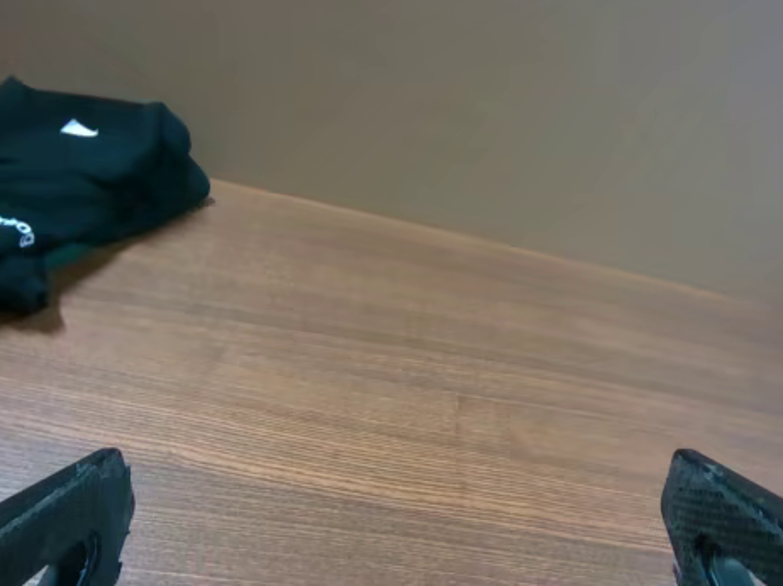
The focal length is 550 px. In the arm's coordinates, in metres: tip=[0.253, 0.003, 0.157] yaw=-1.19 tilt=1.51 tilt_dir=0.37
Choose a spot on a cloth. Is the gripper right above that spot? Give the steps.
Cloth: at (56, 171)
Spot straight below the gripper: below the image
Error right in the image ≈ -0.251 m
Error up in the image ≈ 0.343 m
Image right, in the arm's axes = (cos(yaw), sin(yaw)) = (cos(-1.19), sin(-1.19)) = (0.372, -0.928)
Image up, in the arm's axes = (-sin(yaw), cos(yaw)) = (0.928, 0.372)
Move = error right × image right + error up × image up = -0.251 × (0.372, -0.928) + 0.343 × (0.928, 0.372) = (0.225, 0.361) m
New position = tip + move = (0.253, 0.003) + (0.225, 0.361) = (0.478, 0.364) m
Distance to move = √(0.225² + 0.361²) = 0.425 m
Lined up (within 0.02 m)? 0.425 ≥ 0.02, so no
